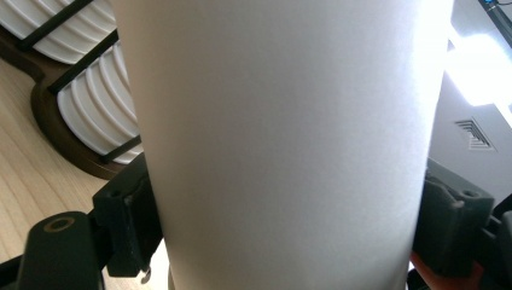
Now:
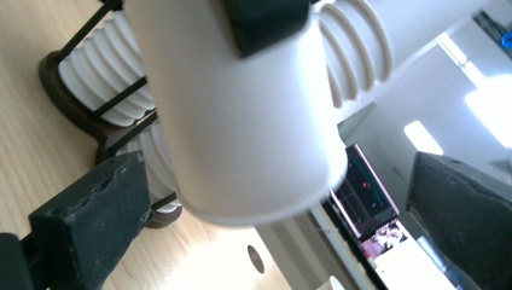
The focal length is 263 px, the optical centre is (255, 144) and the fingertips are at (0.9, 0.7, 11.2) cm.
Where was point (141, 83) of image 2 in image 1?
[83, 4]
